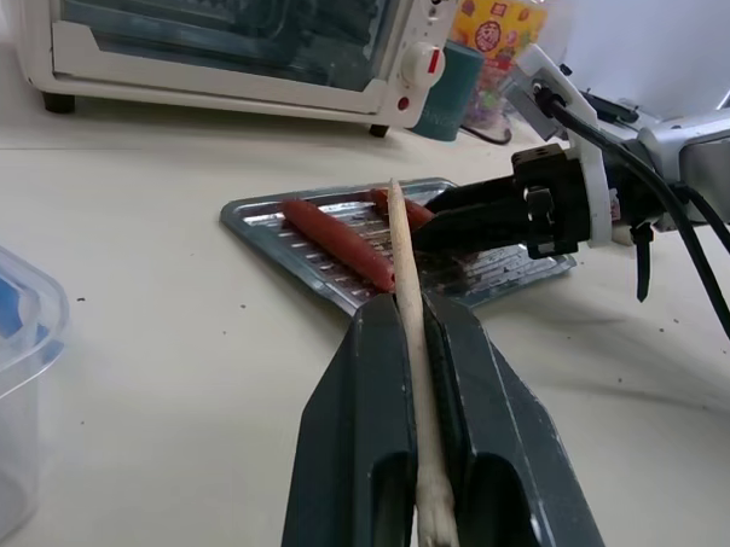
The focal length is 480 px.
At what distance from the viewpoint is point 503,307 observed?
277 millimetres

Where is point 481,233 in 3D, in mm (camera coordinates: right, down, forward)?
(67, -23, 277)

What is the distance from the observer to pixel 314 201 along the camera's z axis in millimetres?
305

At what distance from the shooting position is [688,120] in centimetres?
27.3

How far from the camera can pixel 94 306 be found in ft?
0.598

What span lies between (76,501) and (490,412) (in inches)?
4.69

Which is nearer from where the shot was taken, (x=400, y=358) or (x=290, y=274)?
(x=400, y=358)

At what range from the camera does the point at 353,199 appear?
33.3cm

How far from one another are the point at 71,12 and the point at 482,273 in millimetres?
290

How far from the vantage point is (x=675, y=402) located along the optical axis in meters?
0.252

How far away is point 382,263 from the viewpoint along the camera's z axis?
0.241 metres

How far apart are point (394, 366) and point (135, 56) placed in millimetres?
321

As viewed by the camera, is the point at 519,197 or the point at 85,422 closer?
the point at 85,422

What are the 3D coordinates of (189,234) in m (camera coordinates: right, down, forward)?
(-0.089, -0.019, 0.243)

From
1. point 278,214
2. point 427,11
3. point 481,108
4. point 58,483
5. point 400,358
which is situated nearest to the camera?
point 400,358

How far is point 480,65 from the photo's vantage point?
51.6 centimetres

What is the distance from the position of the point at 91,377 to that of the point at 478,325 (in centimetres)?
13.6

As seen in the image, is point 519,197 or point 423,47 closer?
point 519,197

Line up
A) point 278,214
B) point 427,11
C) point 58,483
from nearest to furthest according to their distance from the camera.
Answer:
point 58,483 < point 278,214 < point 427,11

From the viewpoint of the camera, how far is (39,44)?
0.929ft

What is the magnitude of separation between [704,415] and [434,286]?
0.161 m

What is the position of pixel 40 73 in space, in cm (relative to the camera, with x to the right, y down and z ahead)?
(-19.7, -12.2, 29.2)

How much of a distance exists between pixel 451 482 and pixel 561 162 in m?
0.237
